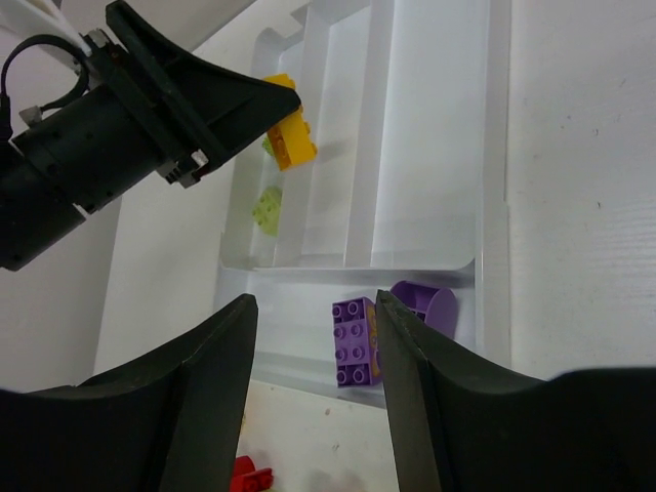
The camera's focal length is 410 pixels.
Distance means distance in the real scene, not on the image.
The distance from the spot at (199, 327) to the spot at (481, 44) is 28.8 centimetres.
In this photo, of the spot at (602, 210) and the spot at (199, 327), the more distant one is the spot at (602, 210).
Of the spot at (231, 292) and the spot at (4, 313), the one farther from the camera is the spot at (4, 313).
Measured in 3D, the distance from the spot at (263, 380) to the spot at (231, 292) is 9.2 centimetres.
The real-world distance between the spot at (4, 313) and the spot at (21, 85) is approximately 38.4 centimetres.
Between the spot at (481, 44) and the spot at (21, 85), the one closer to the camera is the spot at (481, 44).
Along the camera's viewing axis, the spot at (263, 380) is 38.2 centimetres out.
